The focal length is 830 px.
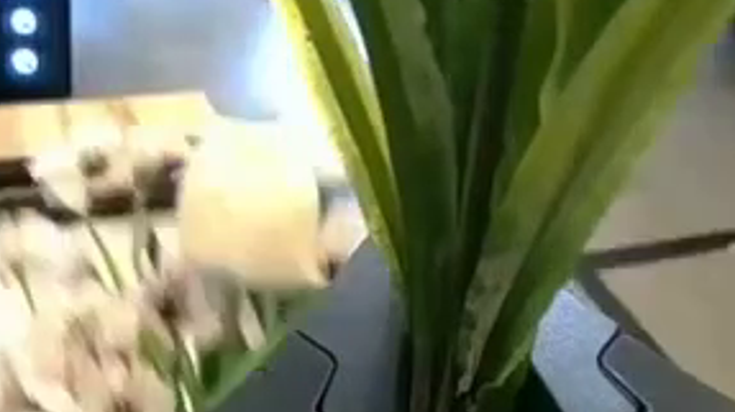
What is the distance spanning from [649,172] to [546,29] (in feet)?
8.305

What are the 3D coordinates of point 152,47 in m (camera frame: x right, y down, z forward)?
(-0.681, -0.504, 2.597)

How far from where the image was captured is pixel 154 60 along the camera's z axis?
253.9cm

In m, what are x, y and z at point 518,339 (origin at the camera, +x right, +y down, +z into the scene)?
(0.014, 0.012, 0.077)

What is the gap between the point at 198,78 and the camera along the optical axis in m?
2.494

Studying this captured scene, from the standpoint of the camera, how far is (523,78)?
0.074m

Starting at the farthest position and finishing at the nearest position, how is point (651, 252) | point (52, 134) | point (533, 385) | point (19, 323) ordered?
1. point (651, 252)
2. point (52, 134)
3. point (19, 323)
4. point (533, 385)

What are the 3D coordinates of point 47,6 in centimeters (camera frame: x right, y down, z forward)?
(-79.4, -49.6, 202.1)

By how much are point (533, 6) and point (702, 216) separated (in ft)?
7.977

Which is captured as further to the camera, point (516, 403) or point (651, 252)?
point (651, 252)

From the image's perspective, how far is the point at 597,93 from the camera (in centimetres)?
7.0

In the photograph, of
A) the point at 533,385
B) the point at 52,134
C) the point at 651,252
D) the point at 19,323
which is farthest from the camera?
the point at 651,252

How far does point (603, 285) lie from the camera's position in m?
2.020

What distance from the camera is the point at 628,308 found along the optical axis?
1967 mm

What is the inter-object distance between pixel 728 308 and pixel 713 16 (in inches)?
84.63

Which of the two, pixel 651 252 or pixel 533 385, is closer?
pixel 533 385

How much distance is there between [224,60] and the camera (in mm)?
2607

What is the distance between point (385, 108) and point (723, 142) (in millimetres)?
2870

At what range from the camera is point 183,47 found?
2627 mm

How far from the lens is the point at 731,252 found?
2212mm

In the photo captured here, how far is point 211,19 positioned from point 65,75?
2.618ft

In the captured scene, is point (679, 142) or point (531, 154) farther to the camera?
point (679, 142)
